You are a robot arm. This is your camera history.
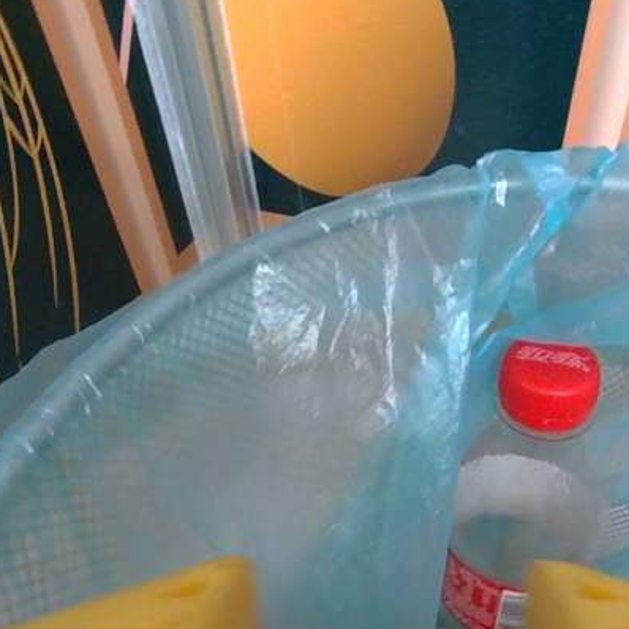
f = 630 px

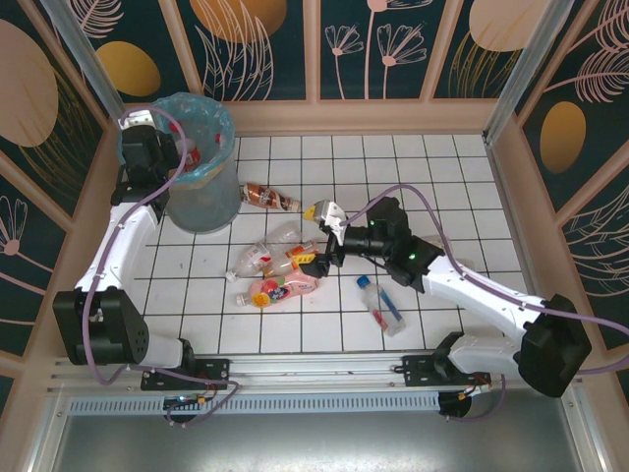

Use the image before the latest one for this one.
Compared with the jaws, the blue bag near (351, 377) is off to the left.
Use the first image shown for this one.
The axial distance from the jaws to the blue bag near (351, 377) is 100 millimeters.
